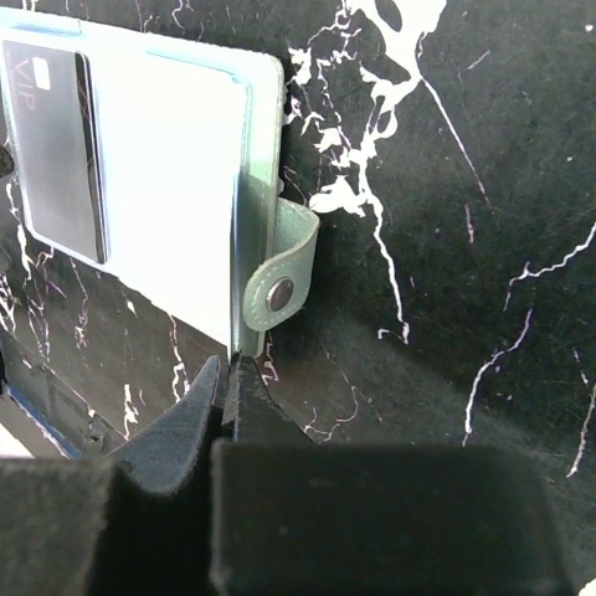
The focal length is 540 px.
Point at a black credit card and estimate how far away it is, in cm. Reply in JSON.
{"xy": [50, 81], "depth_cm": 20.6}
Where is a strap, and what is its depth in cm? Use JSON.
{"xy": [284, 272], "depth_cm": 13.9}
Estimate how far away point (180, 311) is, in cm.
21.3
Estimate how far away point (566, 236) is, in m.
0.122
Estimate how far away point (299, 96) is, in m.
0.154
